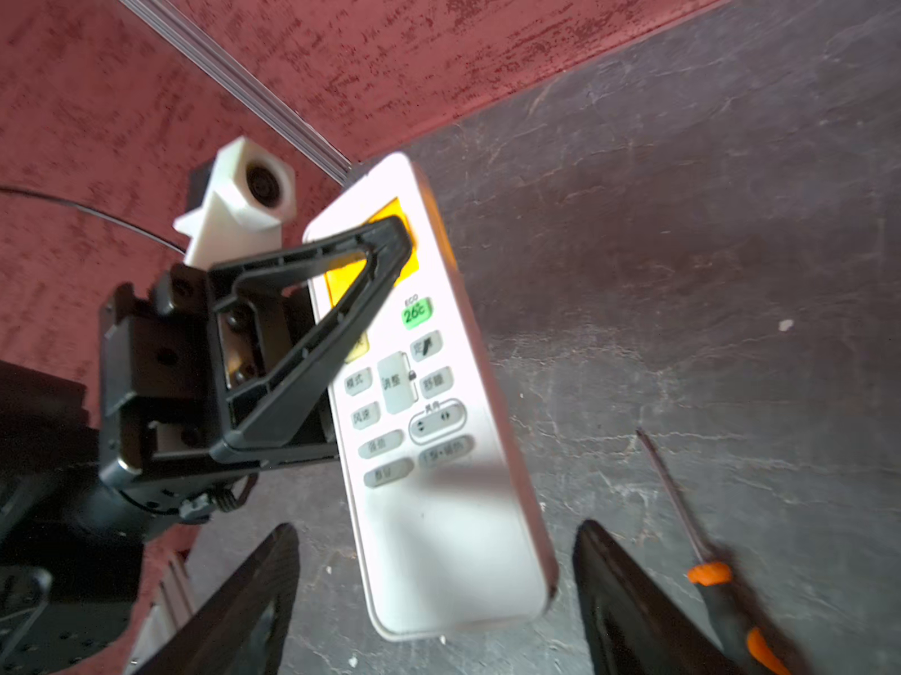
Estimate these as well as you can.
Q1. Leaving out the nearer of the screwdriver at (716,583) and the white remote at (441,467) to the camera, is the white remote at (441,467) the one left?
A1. No.

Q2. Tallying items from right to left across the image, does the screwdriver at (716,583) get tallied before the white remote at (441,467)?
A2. Yes.

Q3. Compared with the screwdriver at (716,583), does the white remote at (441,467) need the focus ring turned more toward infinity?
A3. No.

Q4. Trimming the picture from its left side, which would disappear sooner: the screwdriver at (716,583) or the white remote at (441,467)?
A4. The white remote.

